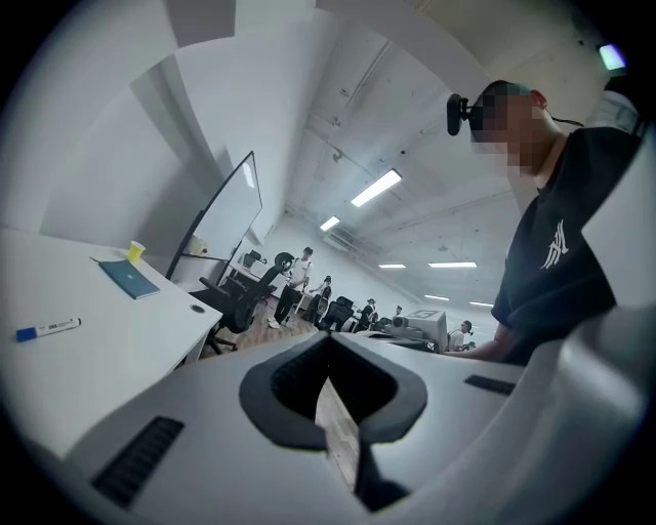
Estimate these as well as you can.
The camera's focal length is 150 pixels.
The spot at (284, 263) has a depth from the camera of 1.39 metres.
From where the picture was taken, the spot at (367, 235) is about 4.85 metres away.
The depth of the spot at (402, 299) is 5.31 metres.
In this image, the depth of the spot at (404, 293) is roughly 5.38 metres.
